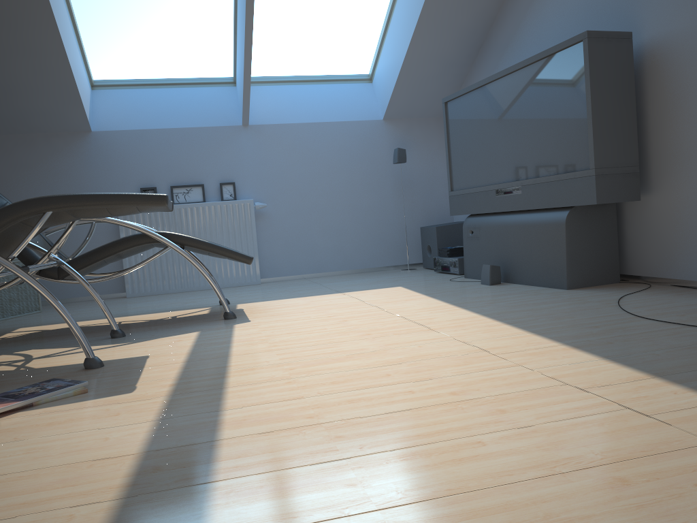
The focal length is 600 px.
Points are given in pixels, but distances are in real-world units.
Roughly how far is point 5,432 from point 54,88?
3926 mm

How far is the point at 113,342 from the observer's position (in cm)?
305

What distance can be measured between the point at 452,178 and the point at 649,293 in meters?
2.01

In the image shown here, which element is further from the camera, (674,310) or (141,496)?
(674,310)

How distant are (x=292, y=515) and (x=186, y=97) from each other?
209 inches

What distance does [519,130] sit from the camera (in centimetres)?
399

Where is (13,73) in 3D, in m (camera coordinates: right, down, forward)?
(-2.56, -1.44, 4.61)

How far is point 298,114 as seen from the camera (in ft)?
19.2

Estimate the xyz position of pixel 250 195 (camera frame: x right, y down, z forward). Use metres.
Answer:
(-0.93, -0.63, 5.73)

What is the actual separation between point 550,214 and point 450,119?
4.74 feet

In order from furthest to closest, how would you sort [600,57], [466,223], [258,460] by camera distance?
[466,223], [600,57], [258,460]

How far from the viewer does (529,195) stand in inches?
155

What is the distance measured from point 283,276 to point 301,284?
55cm

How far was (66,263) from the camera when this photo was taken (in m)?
3.13

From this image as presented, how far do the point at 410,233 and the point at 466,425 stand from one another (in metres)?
4.76

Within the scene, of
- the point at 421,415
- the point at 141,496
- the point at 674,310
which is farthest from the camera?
the point at 674,310

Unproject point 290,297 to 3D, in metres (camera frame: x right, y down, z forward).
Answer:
(-0.42, 0.26, 4.37)

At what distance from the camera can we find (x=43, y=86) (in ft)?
15.7

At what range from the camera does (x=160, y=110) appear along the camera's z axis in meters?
5.61

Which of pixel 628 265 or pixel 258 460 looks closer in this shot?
pixel 258 460

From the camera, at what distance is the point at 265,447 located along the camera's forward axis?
140cm

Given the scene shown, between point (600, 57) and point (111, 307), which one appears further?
point (111, 307)

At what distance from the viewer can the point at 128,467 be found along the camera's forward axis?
1342 mm
